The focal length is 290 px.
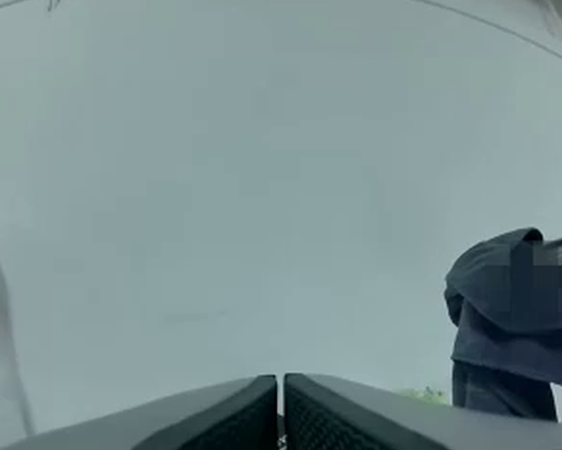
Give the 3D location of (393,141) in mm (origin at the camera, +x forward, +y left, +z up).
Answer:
(818, -333, 249)

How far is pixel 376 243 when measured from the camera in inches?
30.20

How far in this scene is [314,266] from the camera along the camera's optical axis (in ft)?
2.40

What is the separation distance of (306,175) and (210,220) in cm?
27.5

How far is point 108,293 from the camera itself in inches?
25.11

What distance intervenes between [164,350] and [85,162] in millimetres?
527

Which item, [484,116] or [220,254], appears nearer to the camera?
[220,254]

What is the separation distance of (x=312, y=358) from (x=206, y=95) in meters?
0.76

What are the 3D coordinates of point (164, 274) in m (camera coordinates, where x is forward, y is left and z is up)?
(0.669, 0.283, -0.119)

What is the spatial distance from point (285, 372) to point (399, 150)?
0.69m

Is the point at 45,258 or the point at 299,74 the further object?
the point at 299,74

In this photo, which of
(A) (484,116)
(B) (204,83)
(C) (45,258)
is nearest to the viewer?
(C) (45,258)

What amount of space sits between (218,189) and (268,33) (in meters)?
0.52

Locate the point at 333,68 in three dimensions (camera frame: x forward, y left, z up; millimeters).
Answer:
(818, -161, 476)

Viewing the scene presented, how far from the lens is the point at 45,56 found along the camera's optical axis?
671 mm

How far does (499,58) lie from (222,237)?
1.33 meters

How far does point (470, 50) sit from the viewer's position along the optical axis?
3.100ft

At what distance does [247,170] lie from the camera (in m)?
0.73

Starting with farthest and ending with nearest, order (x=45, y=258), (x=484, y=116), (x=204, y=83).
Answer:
(x=484, y=116) → (x=204, y=83) → (x=45, y=258)

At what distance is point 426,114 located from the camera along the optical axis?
0.85m

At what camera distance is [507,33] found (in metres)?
1.02

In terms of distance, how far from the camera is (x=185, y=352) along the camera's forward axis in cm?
65.2

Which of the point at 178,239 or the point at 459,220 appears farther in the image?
the point at 459,220
